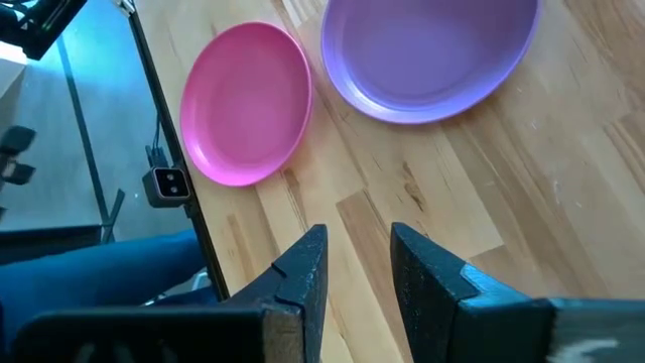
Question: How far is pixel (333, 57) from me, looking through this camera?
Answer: 0.345 m

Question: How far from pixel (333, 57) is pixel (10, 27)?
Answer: 0.659 m

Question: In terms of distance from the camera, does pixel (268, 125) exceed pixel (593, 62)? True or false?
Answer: True

